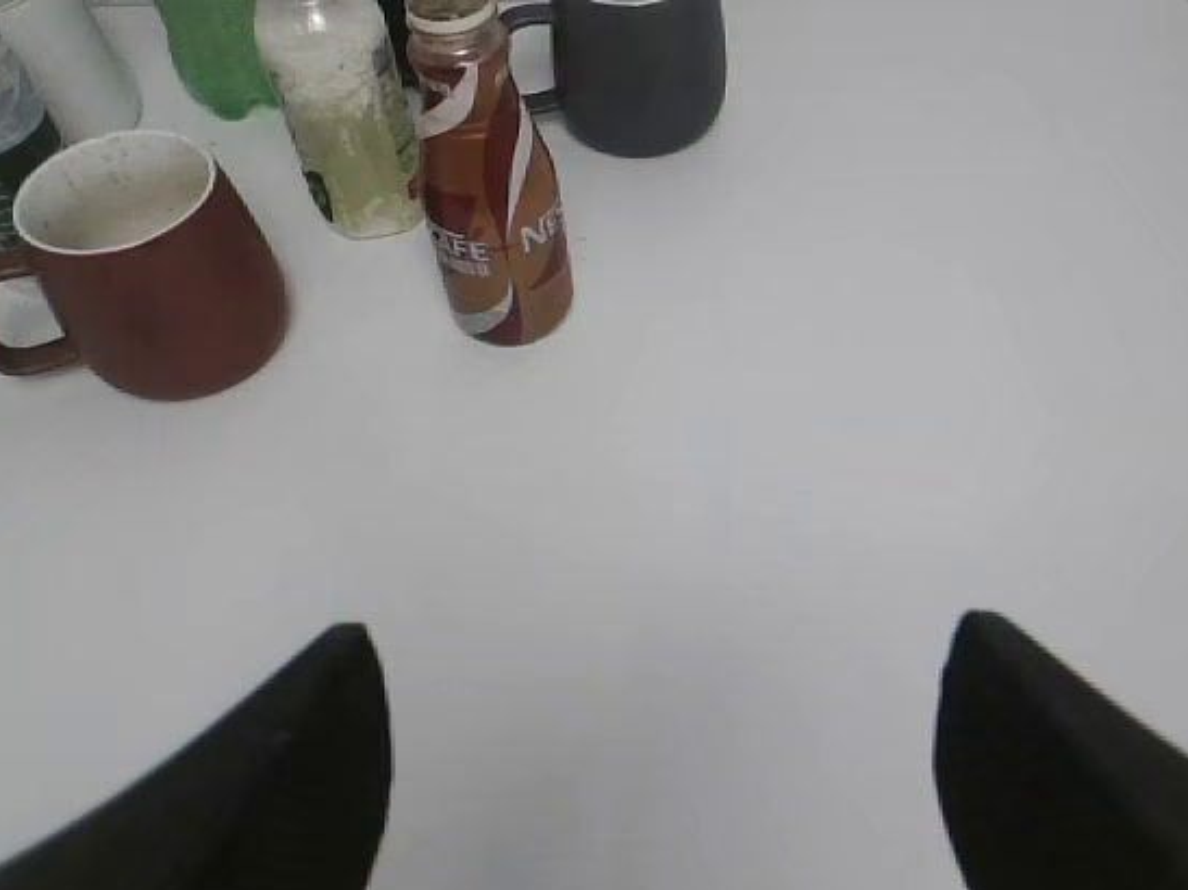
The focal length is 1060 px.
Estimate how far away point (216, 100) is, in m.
0.57
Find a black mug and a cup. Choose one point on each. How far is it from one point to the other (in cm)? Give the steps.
Black mug: at (637, 64), depth: about 50.3 cm
Cup: at (148, 259), depth: about 39.9 cm
Gap across the image: about 21.1 cm
Depth gap = 50.3 - 39.9 = 10.4 cm
Distance = sqrt(gap across the image^2 + depth gap^2) = sqrt(21.1^2 + 10.4^2) = 23.5 cm
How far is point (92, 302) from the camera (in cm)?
40.7
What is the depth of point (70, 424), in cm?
44.7
